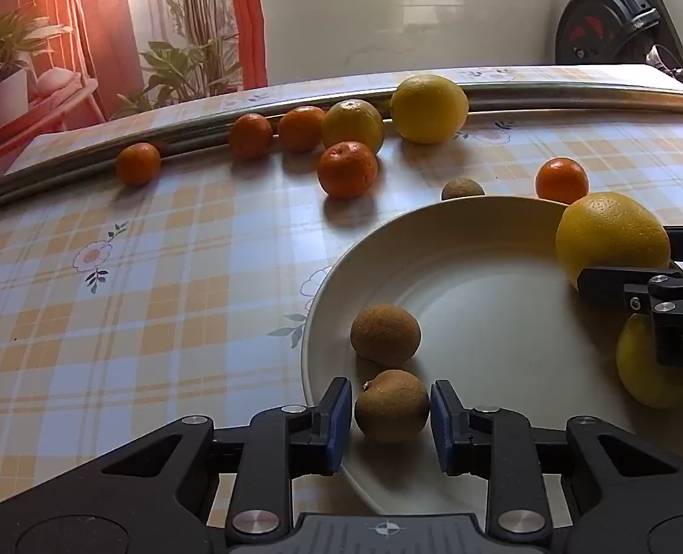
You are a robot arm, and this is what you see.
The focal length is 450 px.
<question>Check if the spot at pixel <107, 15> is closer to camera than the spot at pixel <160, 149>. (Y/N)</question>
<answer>N</answer>
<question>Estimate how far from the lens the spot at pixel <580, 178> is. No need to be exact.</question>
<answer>254 mm</answer>
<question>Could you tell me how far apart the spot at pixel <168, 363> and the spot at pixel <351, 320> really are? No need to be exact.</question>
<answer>95 mm</answer>
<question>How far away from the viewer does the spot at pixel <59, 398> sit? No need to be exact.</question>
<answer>198 mm</answer>
